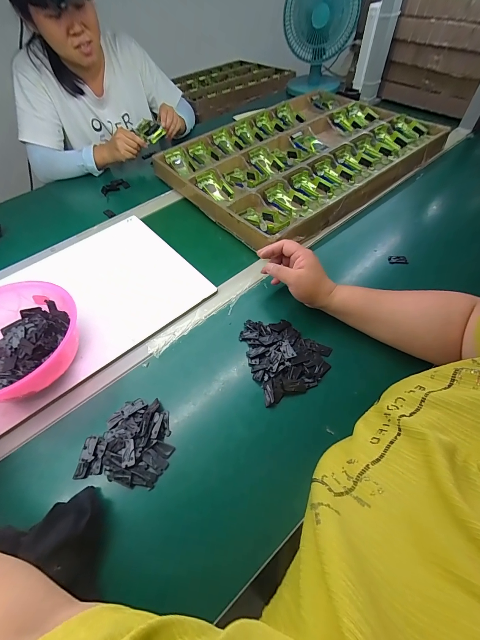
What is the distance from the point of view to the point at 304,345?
43.2cm

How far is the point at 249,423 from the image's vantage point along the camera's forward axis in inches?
21.10

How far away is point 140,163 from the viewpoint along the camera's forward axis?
81.7 cm

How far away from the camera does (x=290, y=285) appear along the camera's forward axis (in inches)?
16.71

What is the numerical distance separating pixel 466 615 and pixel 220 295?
0.447m

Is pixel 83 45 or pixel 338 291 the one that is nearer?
pixel 338 291

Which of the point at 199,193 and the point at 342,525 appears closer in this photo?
the point at 342,525

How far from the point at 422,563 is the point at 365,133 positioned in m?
0.848

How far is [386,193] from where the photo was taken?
2.074 feet

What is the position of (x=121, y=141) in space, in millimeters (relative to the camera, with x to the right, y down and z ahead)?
(-300, -454, 704)

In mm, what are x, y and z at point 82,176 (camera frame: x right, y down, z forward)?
(-434, -396, 765)

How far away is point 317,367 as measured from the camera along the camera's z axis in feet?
1.351

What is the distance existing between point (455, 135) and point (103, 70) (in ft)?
3.119

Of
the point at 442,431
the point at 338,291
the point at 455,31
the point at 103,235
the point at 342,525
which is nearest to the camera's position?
the point at 342,525

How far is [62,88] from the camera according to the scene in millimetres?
730

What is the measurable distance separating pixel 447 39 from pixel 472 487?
1.067m

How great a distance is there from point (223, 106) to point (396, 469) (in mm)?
1477

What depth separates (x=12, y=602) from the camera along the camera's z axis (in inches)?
7.64

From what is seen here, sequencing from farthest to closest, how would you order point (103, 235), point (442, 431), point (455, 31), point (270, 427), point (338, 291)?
point (455, 31) > point (103, 235) > point (270, 427) > point (338, 291) > point (442, 431)

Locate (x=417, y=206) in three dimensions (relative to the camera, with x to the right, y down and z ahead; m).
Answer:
(0.437, -0.280, 0.683)

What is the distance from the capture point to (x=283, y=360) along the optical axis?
0.412 meters

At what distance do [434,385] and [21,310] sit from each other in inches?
23.08

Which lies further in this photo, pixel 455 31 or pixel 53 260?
pixel 455 31
